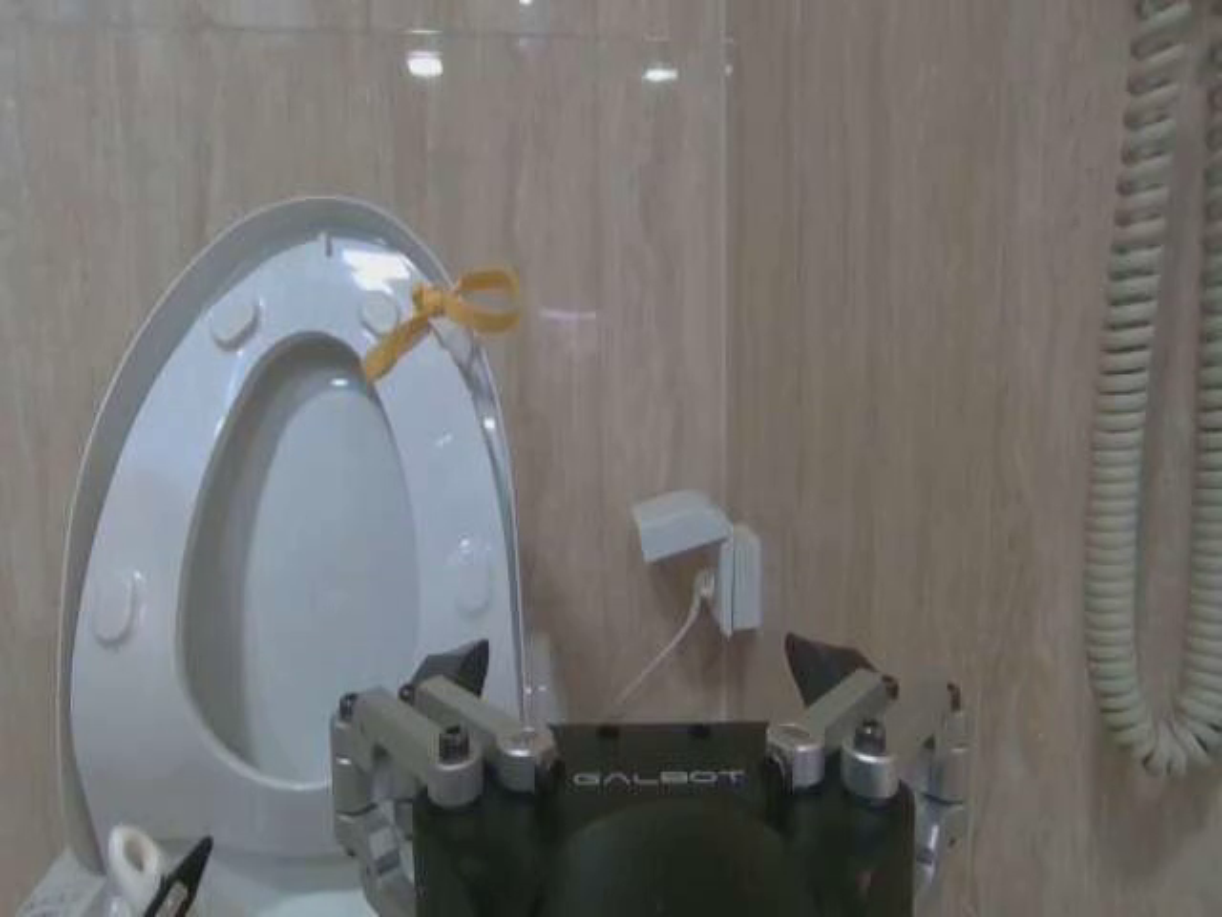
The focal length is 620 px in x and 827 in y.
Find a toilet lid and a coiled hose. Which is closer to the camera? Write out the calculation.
Toilet lid: pixel (291, 526), depth ≈ 59.4 cm
Coiled hose: pixel (1173, 744), depth ≈ 26.3 cm
Compare the depths: 26.3 < 59.4
Closer to the camera: coiled hose
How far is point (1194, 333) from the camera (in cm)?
22.8
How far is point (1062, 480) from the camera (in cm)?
32.2
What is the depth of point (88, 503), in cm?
53.1
